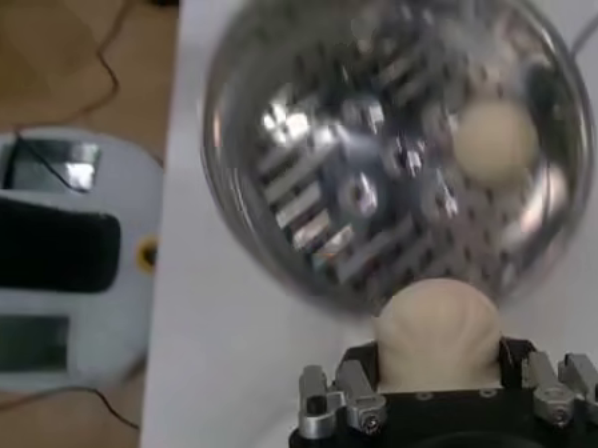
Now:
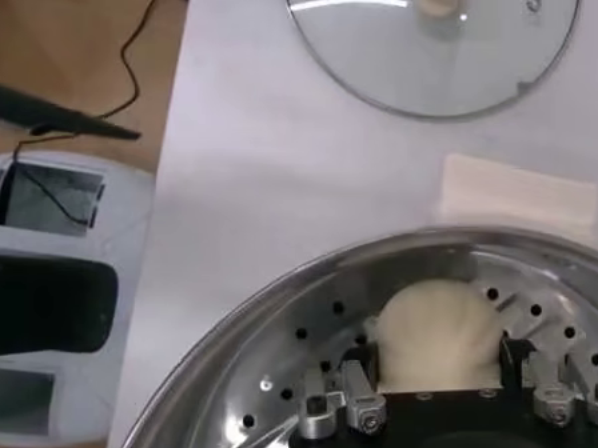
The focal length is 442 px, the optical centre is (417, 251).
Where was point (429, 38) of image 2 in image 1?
out of view
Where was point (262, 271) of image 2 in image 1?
hidden
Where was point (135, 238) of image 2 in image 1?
[132, 192]
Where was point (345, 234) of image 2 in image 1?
hidden
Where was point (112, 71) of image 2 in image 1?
[90, 70]
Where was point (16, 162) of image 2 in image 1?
[17, 138]
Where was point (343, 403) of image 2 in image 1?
on the gripper
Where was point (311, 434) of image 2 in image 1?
on the gripper
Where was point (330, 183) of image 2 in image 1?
hidden
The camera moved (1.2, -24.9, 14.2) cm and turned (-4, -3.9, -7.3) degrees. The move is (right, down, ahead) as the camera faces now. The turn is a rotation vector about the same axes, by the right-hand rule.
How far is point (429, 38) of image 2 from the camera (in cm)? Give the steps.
Same point in image 1: out of view, so can't triangulate
Depth by eye ≈ 39.8 cm
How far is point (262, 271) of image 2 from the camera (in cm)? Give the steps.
Same point in image 1: hidden, so can't triangulate
Depth by eye ≈ 38.5 cm
